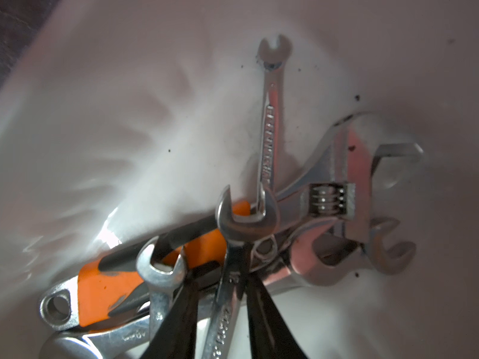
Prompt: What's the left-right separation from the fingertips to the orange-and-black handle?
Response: 5.5 cm to the left.

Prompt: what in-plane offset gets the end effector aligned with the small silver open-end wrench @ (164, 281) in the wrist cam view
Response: 2.6 cm to the left, 0.6 cm up.

